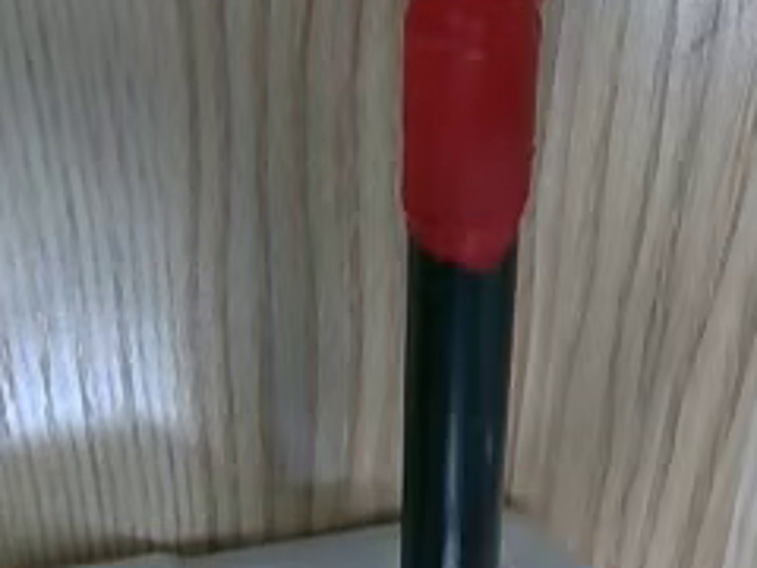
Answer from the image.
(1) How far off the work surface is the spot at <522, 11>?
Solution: 0.027 metres
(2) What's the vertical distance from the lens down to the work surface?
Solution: 0.122 metres
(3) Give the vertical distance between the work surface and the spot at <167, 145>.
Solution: 0.000 metres
